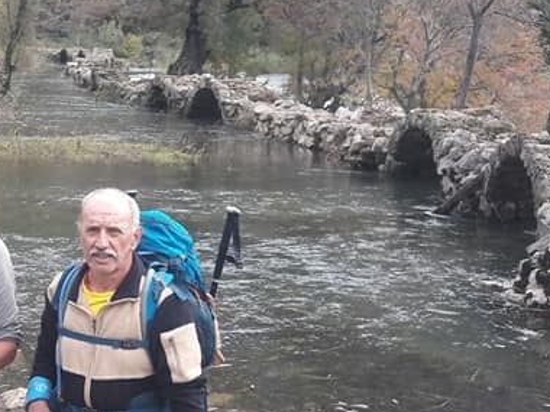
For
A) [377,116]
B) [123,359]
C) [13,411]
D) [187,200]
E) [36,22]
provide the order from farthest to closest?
1. [36,22]
2. [377,116]
3. [187,200]
4. [13,411]
5. [123,359]

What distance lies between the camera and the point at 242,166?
1934 centimetres

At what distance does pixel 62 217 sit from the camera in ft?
43.7

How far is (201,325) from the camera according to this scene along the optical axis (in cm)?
295

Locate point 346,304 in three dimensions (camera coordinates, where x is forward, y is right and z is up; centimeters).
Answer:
(1003, 68, -95)

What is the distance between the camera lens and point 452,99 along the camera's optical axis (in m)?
29.5

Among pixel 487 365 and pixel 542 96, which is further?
pixel 542 96

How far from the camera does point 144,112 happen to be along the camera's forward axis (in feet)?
97.7

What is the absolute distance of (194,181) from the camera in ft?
56.6

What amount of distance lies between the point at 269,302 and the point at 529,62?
19.4 metres

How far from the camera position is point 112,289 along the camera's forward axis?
2923 mm

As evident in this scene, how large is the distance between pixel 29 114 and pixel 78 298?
2359cm

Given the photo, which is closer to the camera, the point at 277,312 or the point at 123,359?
the point at 123,359

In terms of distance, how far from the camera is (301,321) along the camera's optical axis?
30.6ft

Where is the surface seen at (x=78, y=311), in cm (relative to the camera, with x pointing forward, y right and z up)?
(290, -56, -30)

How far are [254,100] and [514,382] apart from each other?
66.7 feet

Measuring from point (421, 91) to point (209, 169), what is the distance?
11.0m

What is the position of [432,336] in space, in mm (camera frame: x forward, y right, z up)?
(9175, 1349, -1137)

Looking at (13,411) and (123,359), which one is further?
(13,411)

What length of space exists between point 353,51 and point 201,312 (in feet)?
91.5

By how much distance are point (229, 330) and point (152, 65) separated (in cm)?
3830

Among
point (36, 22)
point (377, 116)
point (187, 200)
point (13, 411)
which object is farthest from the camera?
point (36, 22)

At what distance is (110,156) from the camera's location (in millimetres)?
19283
